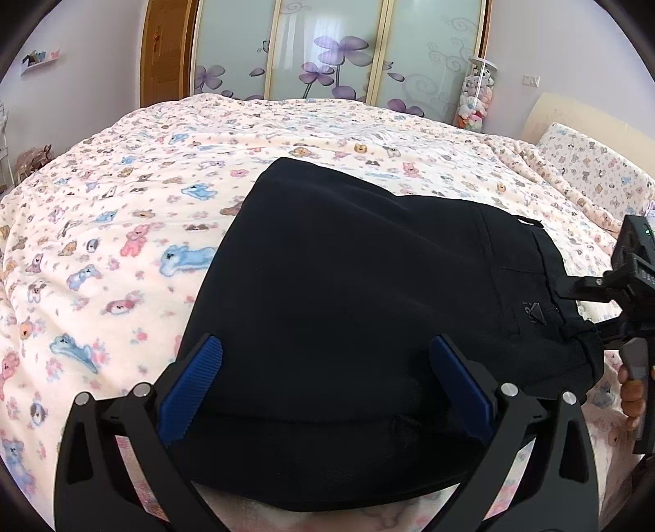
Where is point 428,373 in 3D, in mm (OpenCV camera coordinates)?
(49, 51, 107)

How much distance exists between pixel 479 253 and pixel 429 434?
0.434 feet

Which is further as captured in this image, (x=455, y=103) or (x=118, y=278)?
(x=455, y=103)

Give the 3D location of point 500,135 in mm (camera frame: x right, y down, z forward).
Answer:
(1232, -945, 1289)

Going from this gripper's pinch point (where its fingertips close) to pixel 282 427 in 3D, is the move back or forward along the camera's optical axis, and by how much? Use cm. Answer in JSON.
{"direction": "back", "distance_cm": 4.1}

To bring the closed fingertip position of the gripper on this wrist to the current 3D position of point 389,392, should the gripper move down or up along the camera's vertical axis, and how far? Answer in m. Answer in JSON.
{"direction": "down", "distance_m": 0.021}

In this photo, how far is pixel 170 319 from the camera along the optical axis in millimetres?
133

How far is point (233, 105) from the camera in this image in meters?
0.703

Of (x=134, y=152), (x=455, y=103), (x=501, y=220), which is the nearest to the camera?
(x=501, y=220)

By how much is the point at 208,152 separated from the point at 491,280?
1.399 ft

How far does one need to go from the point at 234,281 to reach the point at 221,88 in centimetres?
224.6

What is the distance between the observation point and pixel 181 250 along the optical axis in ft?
0.573

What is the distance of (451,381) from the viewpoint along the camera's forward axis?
0.275 ft

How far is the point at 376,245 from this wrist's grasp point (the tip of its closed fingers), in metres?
0.062

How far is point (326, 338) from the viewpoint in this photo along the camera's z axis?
115 mm

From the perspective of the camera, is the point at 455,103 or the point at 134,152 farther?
the point at 455,103

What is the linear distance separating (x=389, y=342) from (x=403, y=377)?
0.062 feet

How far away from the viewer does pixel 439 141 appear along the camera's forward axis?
0.673 meters

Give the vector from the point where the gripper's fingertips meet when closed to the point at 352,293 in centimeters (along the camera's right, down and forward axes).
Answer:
(1.3, -2.2, 0.0)

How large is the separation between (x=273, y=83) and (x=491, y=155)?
5.555ft

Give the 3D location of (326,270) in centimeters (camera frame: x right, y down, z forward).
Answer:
(0.0, 0.1, 13.8)

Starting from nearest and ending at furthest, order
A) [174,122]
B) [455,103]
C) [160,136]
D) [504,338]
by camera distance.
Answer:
[504,338] < [160,136] < [174,122] < [455,103]

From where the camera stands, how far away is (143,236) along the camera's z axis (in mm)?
181

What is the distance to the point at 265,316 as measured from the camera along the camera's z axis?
0.392ft

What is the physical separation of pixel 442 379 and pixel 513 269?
125mm

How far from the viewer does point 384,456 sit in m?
0.085

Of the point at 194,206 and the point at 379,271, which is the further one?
the point at 194,206
